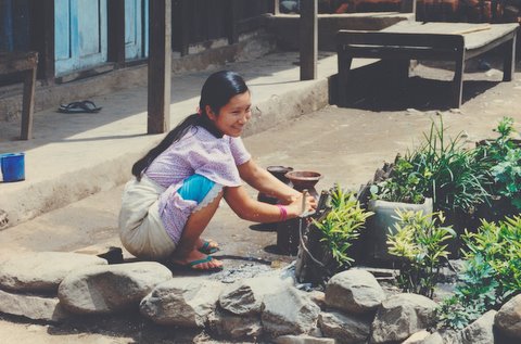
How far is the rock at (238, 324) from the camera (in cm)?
496.1
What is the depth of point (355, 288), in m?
4.754
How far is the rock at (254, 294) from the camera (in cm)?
494.1
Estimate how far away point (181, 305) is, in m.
4.980
